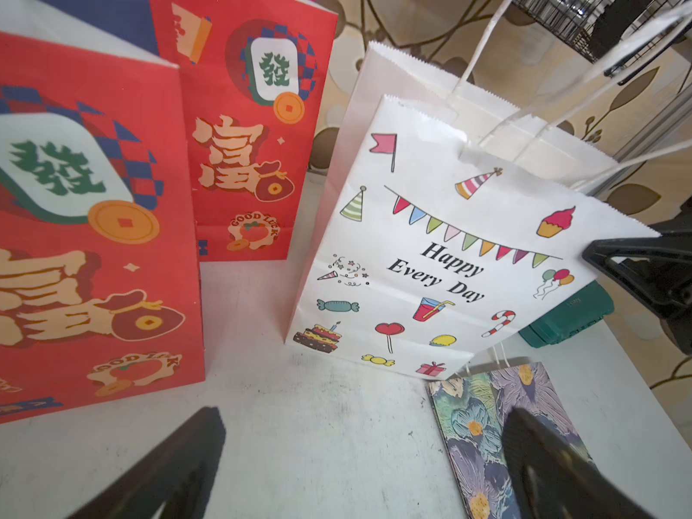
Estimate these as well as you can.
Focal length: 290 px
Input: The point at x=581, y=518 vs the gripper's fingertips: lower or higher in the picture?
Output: Lower
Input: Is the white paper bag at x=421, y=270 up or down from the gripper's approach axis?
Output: Down
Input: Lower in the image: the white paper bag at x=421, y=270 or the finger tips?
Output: The finger tips
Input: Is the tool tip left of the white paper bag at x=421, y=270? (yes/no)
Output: Yes
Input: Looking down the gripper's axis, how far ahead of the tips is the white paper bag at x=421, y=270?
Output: 14.7 centimetres
